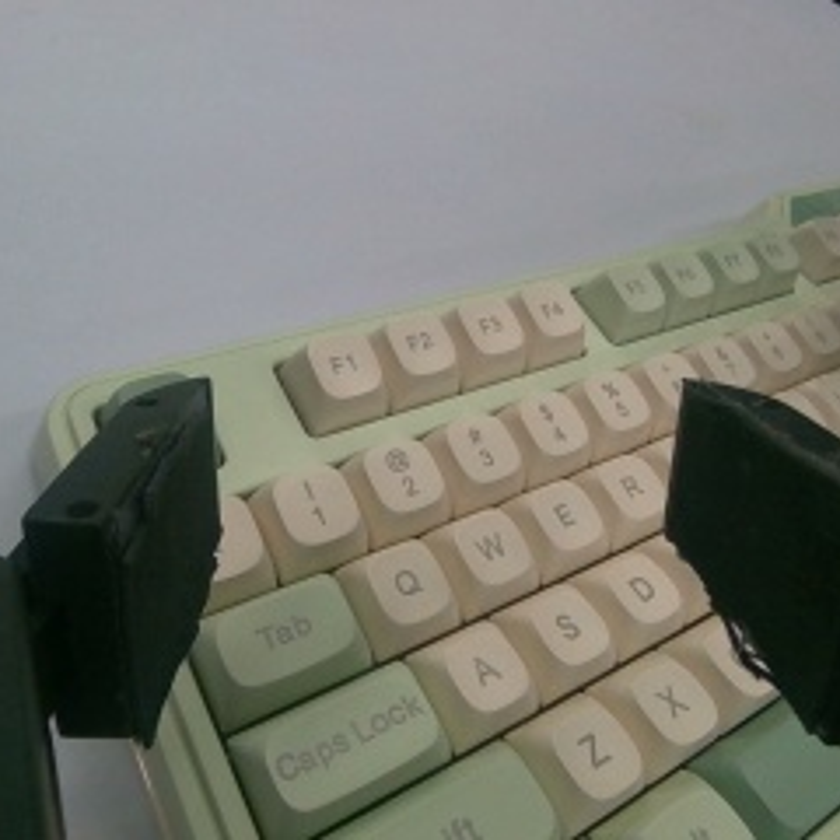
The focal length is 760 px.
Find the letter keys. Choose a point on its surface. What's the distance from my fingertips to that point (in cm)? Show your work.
Where the fingertips would meet: pixel (435, 434), depth ≈ 11.2 cm
Letter keys: pixel (467, 561), depth ≈ 13.8 cm
Forward = object depth − fingertip depth = 13.8 − 11.2 = 2.6 cm
Right of the fingertips ≈ 0.8 cm
Down from the fingertips ≈ 2.4 cm
Distance = √(forward² + right² + down²) = √(2.6² + 0.8² + 2.4²) = 3.6 cm
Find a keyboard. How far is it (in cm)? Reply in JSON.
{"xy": [449, 344], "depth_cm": 16.4}
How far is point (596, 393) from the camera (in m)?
0.168
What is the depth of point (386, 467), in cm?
14.3
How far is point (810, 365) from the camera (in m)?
0.197
